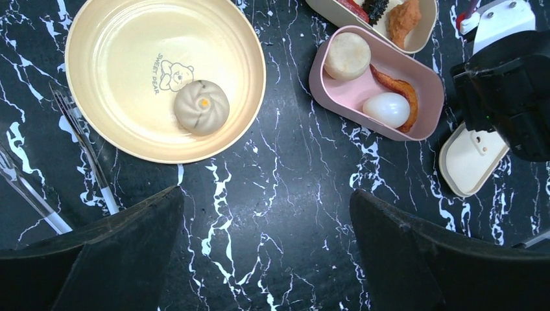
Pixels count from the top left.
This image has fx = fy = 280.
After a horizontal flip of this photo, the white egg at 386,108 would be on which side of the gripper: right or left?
left
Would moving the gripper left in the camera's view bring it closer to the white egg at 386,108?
no
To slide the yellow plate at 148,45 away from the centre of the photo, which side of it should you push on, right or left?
right
